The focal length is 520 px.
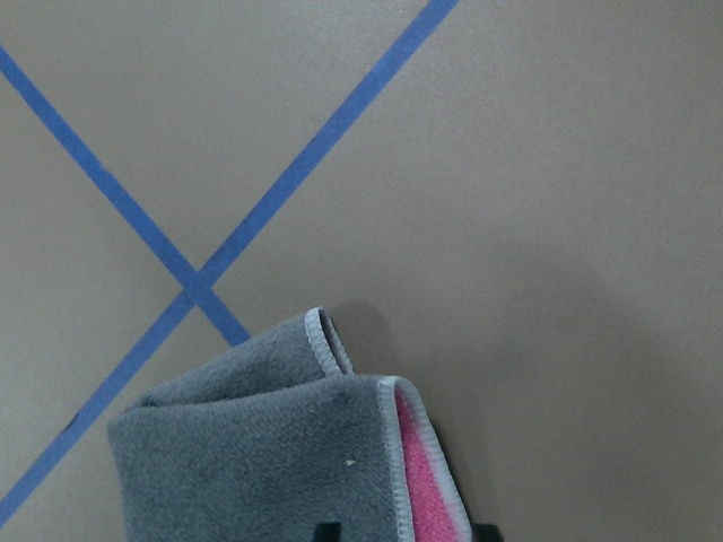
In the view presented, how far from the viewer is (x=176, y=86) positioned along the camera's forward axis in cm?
25.3

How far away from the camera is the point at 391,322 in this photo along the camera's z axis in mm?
208

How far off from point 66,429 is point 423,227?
0.199m

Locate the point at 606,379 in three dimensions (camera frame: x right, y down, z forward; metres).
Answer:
(0.086, 0.039, 0.182)

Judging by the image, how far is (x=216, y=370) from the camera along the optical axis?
211 millimetres

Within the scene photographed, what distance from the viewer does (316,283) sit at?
220mm

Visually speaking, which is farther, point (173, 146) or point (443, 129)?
point (173, 146)

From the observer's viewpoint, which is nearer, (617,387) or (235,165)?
(617,387)

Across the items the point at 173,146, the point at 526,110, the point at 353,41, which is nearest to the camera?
the point at 526,110

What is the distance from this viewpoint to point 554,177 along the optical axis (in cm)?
19.4

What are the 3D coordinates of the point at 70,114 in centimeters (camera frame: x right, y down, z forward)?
(-15.3, -8.2, 27.4)

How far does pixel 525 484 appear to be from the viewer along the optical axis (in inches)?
7.36

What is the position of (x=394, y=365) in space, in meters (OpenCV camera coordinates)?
(0.013, 0.038, 0.206)

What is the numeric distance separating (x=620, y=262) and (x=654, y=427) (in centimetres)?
5.7

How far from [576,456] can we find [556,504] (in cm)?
1.8

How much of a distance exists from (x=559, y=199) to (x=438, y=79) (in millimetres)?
69

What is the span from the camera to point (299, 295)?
0.727 feet

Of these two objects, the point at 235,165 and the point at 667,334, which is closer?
the point at 667,334

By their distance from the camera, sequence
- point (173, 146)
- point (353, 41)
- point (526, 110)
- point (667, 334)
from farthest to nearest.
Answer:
point (173, 146) > point (353, 41) > point (526, 110) > point (667, 334)

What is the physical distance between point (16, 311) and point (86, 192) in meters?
0.074

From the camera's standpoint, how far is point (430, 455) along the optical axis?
18.4 cm

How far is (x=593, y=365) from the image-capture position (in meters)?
0.184

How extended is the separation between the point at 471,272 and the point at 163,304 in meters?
0.142
